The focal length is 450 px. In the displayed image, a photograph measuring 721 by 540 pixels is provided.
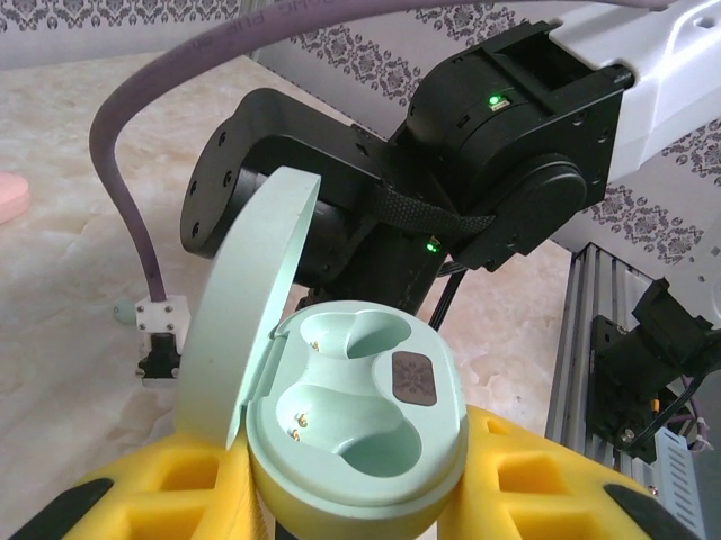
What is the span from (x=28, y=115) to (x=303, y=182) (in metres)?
0.53

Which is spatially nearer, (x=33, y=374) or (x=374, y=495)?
(x=374, y=495)

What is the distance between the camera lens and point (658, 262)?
712 millimetres

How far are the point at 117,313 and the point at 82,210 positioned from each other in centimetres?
13.0

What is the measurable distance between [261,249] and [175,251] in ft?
1.19

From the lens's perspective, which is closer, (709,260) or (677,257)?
(709,260)

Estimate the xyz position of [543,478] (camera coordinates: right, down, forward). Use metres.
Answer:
(0.030, 0.033, 0.070)

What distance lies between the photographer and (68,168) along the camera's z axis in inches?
16.96

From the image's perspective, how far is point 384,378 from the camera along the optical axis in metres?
0.08

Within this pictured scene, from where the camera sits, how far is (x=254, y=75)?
739 mm

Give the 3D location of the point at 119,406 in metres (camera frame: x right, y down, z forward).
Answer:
(-0.154, 0.088, 0.291)

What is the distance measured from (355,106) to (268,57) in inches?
7.93

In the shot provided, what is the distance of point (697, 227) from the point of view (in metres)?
0.67

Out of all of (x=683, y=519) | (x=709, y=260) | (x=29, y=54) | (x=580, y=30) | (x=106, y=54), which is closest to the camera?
(x=580, y=30)

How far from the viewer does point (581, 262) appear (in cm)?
71.3

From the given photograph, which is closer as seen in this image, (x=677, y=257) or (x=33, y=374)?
(x=33, y=374)

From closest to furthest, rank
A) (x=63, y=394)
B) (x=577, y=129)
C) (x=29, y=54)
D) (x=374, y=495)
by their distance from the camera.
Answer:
1. (x=374, y=495)
2. (x=577, y=129)
3. (x=63, y=394)
4. (x=29, y=54)

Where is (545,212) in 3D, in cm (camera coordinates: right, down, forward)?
(7.4, -2.4, 17.0)

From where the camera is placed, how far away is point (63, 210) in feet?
1.28

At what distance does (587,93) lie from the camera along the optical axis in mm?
157

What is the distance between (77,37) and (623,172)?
0.66 m

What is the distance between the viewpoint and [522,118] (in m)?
0.16

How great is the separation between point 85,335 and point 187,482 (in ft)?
0.97
